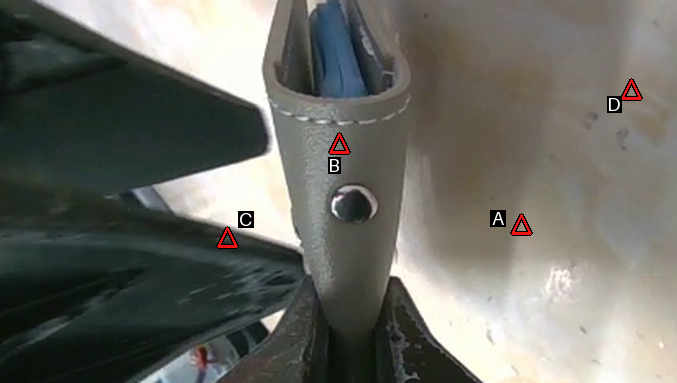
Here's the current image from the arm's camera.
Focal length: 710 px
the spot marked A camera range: 159 mm
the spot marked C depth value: 139 mm
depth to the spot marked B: 98 mm
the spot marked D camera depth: 116 mm
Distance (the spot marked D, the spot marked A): 50 mm
